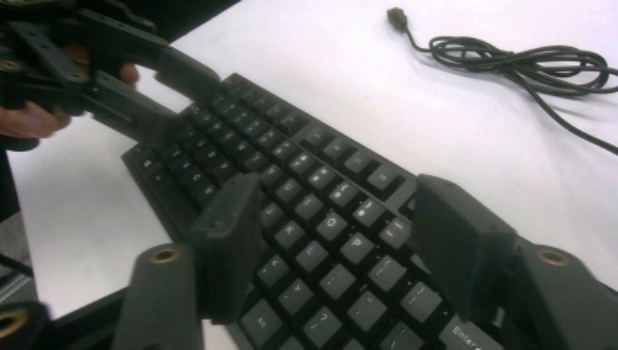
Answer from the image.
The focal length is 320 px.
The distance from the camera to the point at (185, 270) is 6.3 cm.
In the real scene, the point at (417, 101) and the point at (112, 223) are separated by 25.3 cm, point to point.
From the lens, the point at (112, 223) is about 24.2 cm away.
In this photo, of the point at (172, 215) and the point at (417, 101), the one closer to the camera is the point at (172, 215).
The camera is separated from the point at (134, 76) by 22.0 cm.
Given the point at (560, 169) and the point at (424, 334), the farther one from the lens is the point at (560, 169).
